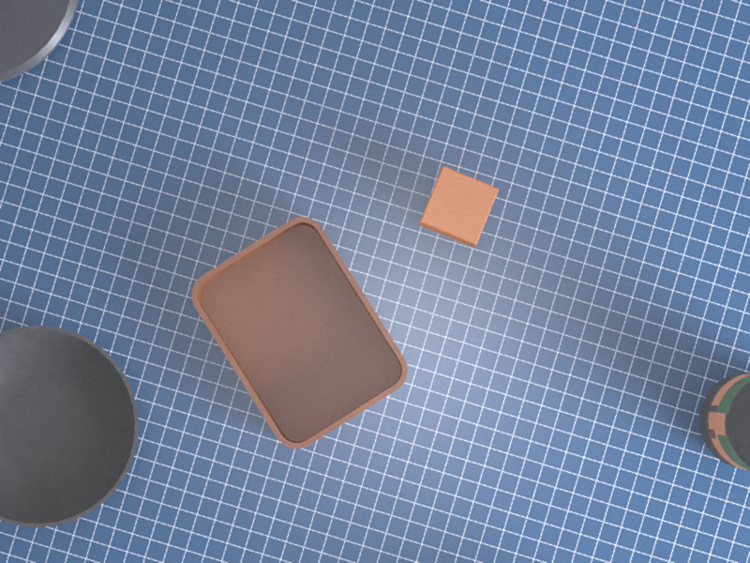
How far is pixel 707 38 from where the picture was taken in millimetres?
2010

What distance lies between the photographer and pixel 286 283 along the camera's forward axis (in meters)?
2.00

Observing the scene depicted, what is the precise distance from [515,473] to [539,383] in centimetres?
7.3

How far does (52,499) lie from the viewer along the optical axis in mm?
1979

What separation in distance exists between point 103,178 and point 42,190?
49 millimetres

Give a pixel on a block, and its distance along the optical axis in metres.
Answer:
(458,206), 1.957 metres

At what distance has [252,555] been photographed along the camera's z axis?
1.99 meters

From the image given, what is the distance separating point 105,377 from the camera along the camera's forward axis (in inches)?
77.91

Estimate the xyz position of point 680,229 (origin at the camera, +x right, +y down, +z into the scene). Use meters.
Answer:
(0.241, -0.041, 2.005)

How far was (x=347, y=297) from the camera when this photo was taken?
78.63 inches

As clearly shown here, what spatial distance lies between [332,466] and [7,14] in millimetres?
435

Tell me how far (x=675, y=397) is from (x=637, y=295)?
0.281 feet

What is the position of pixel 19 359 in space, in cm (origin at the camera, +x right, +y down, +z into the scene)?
(-27.8, 6.1, 198.5)

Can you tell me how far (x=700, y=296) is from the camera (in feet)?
6.57

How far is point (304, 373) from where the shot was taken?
6.544ft
